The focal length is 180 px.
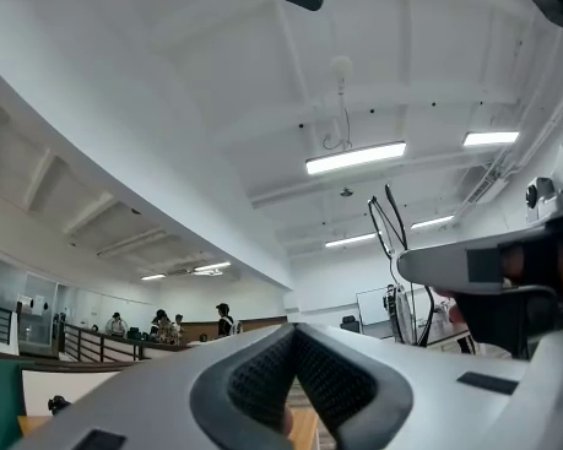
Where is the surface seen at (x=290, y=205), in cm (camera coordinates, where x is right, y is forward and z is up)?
(17.2, 375.1, 39.9)

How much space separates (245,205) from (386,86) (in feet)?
9.10

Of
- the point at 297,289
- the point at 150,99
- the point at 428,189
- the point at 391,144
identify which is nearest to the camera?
the point at 150,99

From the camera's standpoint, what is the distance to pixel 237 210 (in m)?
2.81

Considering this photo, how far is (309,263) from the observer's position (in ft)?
17.35

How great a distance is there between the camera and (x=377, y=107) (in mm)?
2135

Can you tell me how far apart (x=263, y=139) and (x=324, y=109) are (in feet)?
3.07

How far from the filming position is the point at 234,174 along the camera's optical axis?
2.97 meters

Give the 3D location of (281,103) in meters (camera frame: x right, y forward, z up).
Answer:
(-0.011, 2.160, 1.551)

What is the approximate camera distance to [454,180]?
3322 mm

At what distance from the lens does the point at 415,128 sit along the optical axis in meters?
2.39

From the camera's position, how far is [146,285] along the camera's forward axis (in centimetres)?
530.9

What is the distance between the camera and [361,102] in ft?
6.88

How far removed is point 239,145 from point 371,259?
4.38 meters

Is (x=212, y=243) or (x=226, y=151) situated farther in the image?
(x=226, y=151)

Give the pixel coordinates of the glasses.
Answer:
(388, 223)

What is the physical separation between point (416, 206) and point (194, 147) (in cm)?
492.0

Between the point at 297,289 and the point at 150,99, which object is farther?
the point at 297,289
